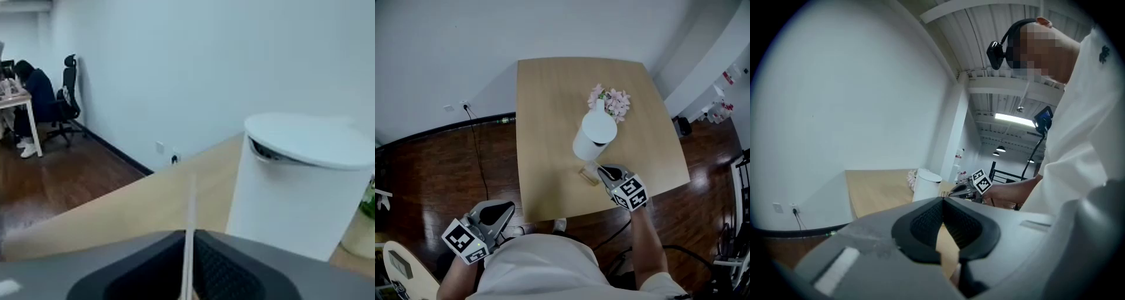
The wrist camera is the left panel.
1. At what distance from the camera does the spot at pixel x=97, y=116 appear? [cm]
228.3 cm
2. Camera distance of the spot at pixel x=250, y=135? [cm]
15.8 cm
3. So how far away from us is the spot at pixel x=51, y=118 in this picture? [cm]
225.7 cm
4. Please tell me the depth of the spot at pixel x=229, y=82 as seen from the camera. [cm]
91.2 cm
